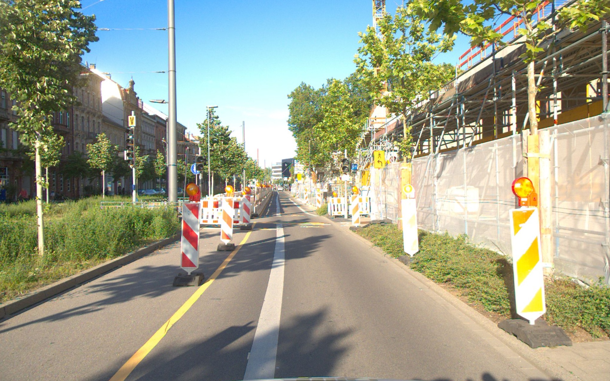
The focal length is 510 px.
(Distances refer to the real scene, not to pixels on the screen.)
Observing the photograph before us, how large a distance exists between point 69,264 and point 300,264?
433 centimetres

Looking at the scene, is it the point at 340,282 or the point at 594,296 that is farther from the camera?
the point at 340,282

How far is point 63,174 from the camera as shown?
62909 mm

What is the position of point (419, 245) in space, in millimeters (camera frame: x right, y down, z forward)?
(2248, 1144, 10574)

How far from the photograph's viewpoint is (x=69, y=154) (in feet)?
235

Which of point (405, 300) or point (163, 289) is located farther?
point (163, 289)

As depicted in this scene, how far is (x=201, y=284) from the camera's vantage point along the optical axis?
27.2ft

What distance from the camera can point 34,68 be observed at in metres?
9.81

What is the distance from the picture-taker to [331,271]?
31.7 ft

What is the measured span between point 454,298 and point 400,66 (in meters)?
9.13

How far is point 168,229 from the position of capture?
48.4ft

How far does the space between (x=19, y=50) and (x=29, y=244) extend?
355cm

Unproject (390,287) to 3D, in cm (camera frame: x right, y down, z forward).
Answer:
(127, 151, 812)

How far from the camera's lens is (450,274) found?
8.32m

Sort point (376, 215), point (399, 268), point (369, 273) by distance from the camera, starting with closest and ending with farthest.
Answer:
point (369, 273)
point (399, 268)
point (376, 215)

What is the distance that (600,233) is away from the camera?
21.4 ft

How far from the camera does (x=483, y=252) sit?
31.2 ft

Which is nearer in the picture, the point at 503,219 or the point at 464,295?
the point at 464,295

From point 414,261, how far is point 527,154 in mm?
3677

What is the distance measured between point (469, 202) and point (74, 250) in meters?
8.59

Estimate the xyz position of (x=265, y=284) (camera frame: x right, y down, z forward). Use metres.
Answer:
(-0.72, 1.49, 8.29)

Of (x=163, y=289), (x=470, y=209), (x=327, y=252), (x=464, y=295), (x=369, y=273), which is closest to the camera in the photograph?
(x=464, y=295)

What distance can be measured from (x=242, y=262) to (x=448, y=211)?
5370 millimetres
